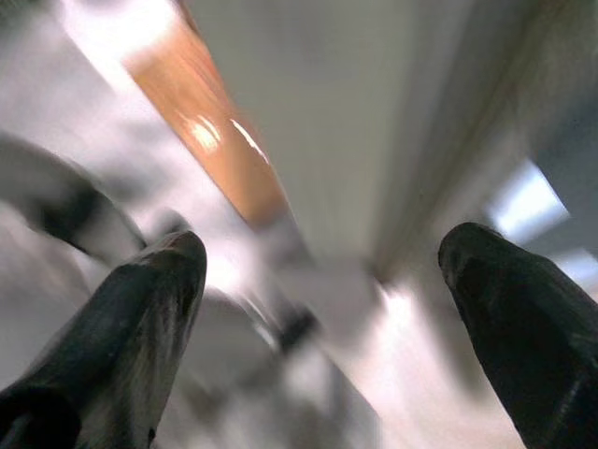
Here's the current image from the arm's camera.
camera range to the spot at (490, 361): 8.0 cm.
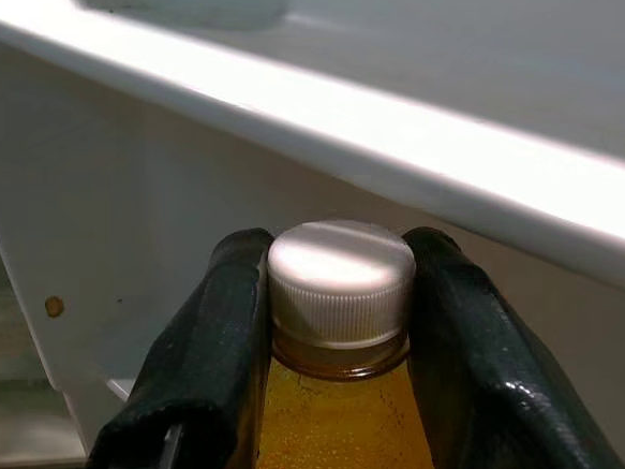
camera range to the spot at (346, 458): 8.7 cm.
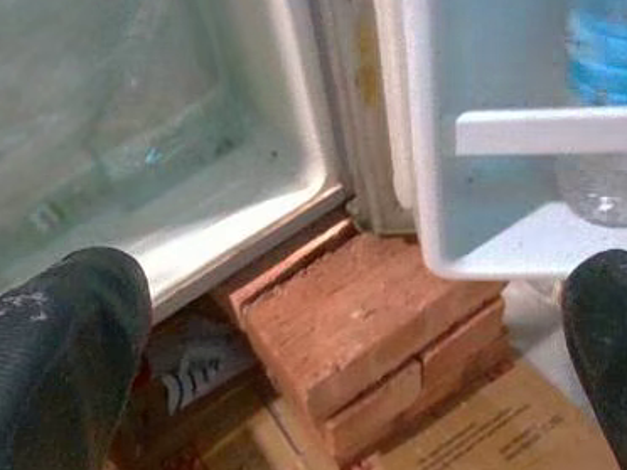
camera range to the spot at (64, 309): 7.4 cm.
